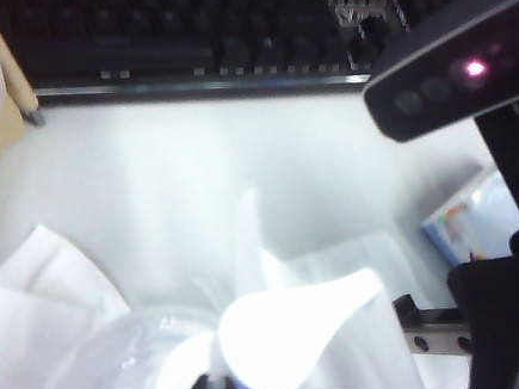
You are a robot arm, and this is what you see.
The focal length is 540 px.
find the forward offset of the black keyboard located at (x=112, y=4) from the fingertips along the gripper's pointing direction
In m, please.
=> 0.257 metres
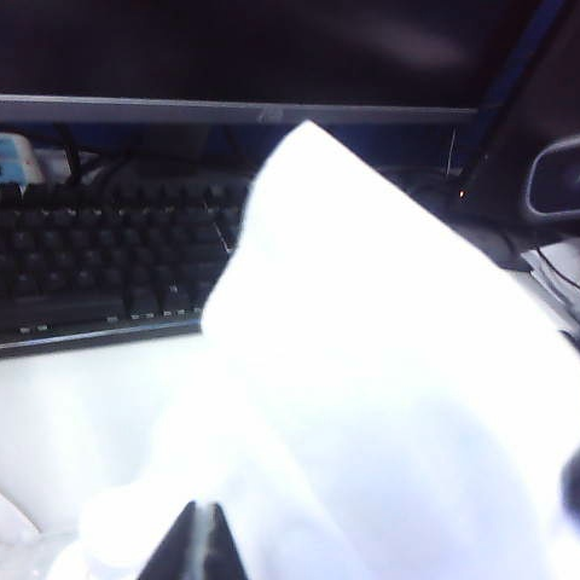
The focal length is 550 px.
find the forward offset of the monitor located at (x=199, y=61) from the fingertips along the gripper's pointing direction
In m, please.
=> 0.325 metres
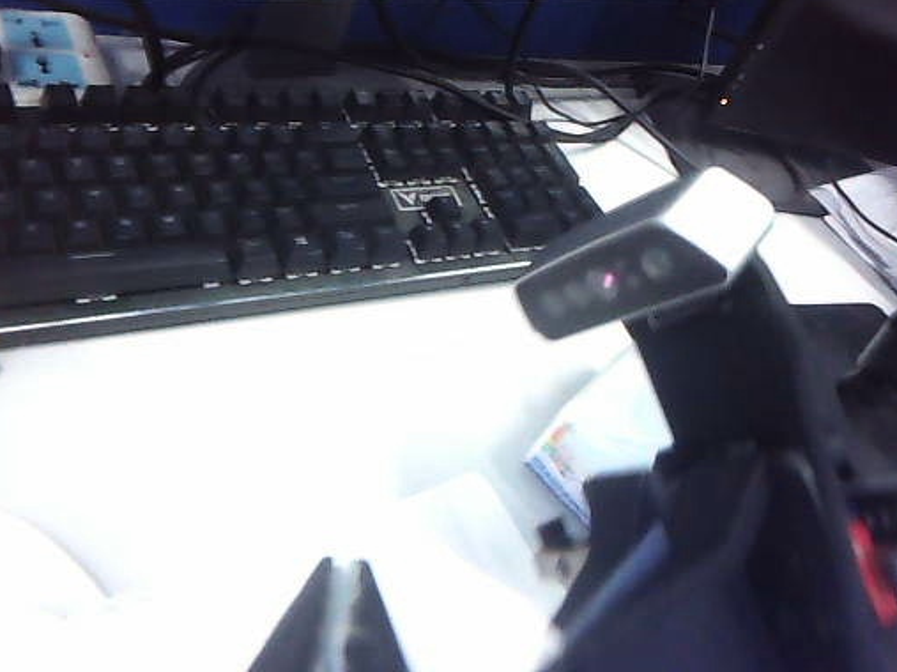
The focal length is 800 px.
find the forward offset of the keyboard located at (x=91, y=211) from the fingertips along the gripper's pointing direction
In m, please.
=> 0.261 metres
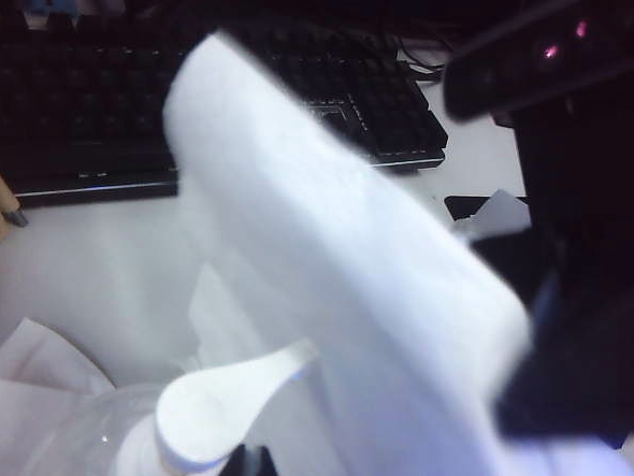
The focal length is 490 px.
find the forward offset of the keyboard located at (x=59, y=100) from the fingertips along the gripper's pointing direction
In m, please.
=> 0.245 metres
